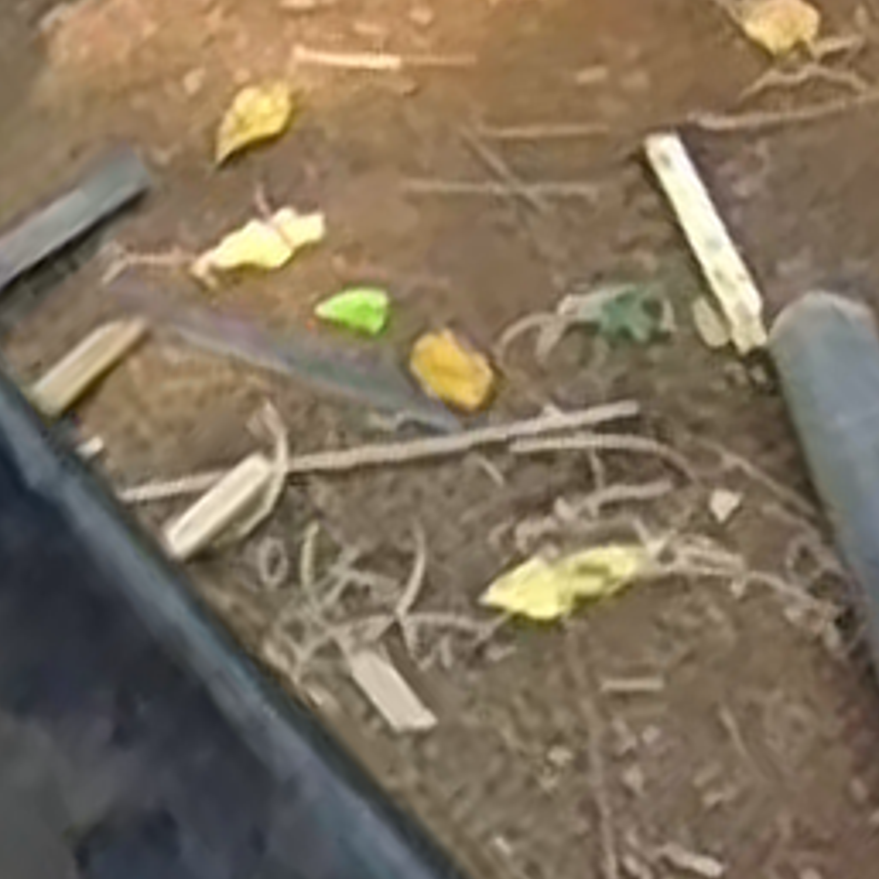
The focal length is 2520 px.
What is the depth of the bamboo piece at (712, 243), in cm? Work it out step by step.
Edge pixels: (657, 132), (760, 347)
Actual span ≈ 14.7 cm
Span in the image = √((760 - 657)² + (347 - 132)²) = 238 px
Depth = focal length × actual span / span in the image = 2520 × 14.7 / 238 = 155.6 cm
